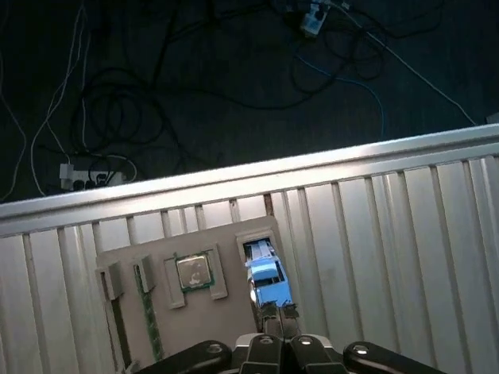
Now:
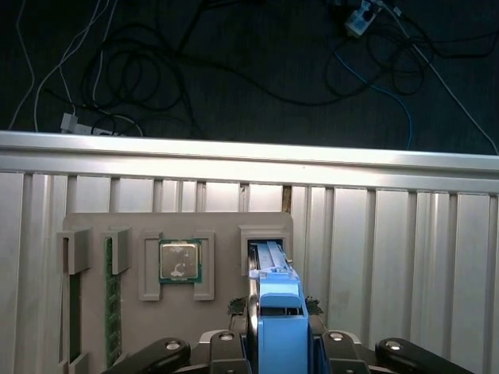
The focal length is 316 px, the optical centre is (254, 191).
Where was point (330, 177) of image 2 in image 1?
[298, 180]
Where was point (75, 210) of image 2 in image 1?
[104, 249]
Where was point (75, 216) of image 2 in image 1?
[105, 254]
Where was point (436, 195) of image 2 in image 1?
[387, 176]
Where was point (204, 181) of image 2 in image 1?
[200, 204]
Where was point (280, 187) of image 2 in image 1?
[261, 196]
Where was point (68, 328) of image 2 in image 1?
[118, 343]
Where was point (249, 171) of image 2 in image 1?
[234, 189]
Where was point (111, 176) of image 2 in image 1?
[126, 216]
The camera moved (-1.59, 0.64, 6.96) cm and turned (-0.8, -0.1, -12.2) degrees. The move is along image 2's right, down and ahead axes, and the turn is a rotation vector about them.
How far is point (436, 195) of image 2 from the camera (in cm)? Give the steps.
Match in image 1: (387, 176)
Lens distortion: small
Corrected for the turn = (387, 176) rotated by (0.8, 0.1, 12.2) degrees = (388, 200)
Parallax in x = 388 - 436 = -48 px
Pixels from centre = 388 - 254 = 134 px
Depth = (focal length * move right - pixels from centre * move ahead) / parallax = (316 * (-1.59) - 134 * 6.96) / (-48) = (-502.44 - 932.64) / (-48) = -1435.08 / (-48) = 29.9 cm
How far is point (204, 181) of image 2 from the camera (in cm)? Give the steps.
Match in image 1: (200, 204)
Lens distortion: small
Corrected for the turn = (200, 204) rotated by (0.8, 0.1, 12.2) degrees = (200, 188)
Parallax in y = 188 - 181 = 7 px, too small to triangulate
Depth ≈ 29.3 cm
